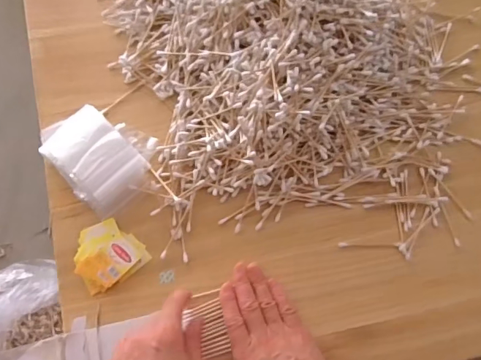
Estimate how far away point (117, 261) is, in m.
0.469
